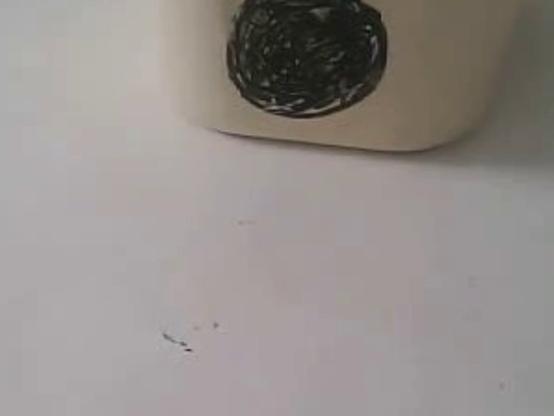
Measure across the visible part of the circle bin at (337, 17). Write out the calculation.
Actual span ≈ 14.9 cm
Opposite edges: (158, 19), (514, 19)
Span in pixels = 514 - 158 = 356 px
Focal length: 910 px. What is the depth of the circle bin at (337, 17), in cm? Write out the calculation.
Depth = focal length × actual span / span in pixels = 910 × 14.9 / 356 = 38.1 cm
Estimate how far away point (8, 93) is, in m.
0.464
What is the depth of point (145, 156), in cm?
42.3
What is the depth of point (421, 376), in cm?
32.2
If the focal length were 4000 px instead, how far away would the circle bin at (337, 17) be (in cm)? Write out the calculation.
Depth = focal length × actual span / span in pixels = 4000 × 14.9 / 356 = 167.4 cm
